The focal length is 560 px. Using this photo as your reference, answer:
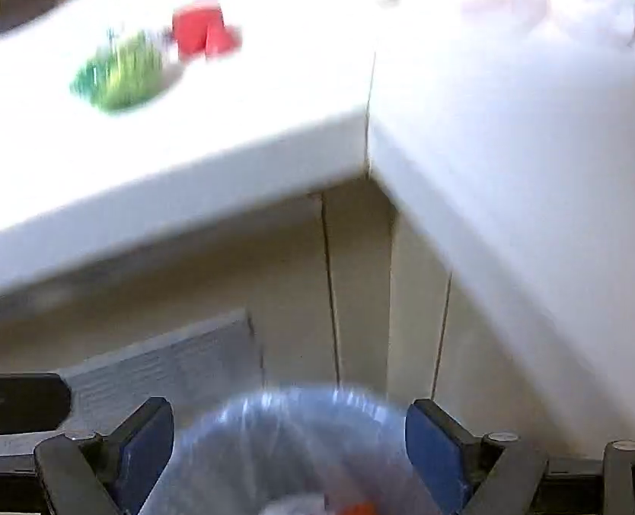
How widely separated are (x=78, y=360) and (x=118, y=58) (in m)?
0.191

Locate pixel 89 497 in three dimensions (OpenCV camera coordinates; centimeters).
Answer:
(-3.2, 3.4, 7.0)

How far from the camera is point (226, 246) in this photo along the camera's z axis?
0.325 m

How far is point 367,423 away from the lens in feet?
1.349

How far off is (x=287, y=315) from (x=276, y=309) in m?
0.013

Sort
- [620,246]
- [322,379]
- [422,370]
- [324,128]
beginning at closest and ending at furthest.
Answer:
[620,246] → [324,128] → [422,370] → [322,379]

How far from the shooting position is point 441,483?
10.3 cm

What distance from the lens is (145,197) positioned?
0.842ft

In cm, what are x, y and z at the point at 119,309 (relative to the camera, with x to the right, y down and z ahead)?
(-11.8, 3.1, 32.5)

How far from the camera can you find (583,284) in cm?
18.7

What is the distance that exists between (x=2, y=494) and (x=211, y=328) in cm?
29.3

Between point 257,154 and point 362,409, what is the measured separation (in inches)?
9.01

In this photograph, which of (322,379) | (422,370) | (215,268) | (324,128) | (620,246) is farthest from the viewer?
(322,379)

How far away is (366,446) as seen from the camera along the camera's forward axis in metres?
0.417

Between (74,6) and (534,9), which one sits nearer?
(534,9)

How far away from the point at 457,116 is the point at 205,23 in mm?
170

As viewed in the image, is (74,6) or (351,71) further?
(74,6)

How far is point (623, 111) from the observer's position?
0.264 metres

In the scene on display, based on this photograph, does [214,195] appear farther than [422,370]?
No

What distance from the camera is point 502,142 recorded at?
0.814ft

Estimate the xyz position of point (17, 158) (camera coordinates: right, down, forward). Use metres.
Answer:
(-0.164, -0.055, 0.278)

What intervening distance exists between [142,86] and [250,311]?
6.31 inches

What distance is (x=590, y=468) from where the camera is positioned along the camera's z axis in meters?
0.080
